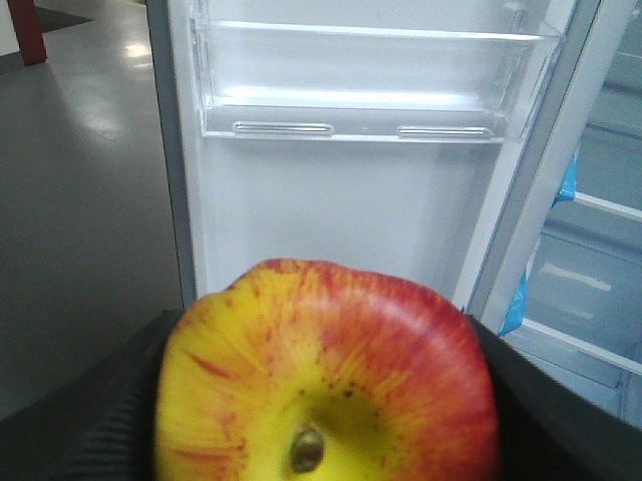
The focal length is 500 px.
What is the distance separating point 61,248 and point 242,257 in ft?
5.524

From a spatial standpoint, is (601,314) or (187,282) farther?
(601,314)

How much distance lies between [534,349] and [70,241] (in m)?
1.724

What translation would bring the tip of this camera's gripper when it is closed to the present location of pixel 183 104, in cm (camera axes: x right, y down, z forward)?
(-11.1, -13.4, 29.6)

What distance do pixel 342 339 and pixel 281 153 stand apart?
419mm

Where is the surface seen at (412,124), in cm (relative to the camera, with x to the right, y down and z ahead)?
(8.1, -8.9, 42.5)

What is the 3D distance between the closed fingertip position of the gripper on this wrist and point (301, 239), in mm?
442

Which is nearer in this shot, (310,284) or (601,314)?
(310,284)

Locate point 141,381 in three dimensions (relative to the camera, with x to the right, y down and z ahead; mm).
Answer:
(-30, 26, 85)

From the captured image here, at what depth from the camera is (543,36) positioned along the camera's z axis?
418mm

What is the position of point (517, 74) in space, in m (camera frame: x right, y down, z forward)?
(0.175, -0.137, 0.441)

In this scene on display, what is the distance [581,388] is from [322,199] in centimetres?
91.3

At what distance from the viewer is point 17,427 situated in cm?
7.0

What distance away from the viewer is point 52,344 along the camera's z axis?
1533mm

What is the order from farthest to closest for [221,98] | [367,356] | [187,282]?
[187,282], [221,98], [367,356]

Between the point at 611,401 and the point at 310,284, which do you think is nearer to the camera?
the point at 310,284

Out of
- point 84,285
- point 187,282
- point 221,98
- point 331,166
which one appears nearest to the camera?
point 221,98

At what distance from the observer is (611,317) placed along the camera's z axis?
1.127 m

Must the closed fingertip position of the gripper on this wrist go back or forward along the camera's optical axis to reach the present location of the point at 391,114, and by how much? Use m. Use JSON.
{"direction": "forward", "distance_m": 0.318}

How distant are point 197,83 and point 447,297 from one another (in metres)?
0.386

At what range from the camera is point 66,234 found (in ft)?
6.701

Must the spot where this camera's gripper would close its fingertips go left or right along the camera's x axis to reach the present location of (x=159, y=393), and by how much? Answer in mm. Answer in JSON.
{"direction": "left", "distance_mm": 27}

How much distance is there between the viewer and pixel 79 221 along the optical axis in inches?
83.10

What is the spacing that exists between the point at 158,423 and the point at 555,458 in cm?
6.1

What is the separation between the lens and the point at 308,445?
8.5cm

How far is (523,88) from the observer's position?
1.446ft

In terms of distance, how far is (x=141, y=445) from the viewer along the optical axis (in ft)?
0.281
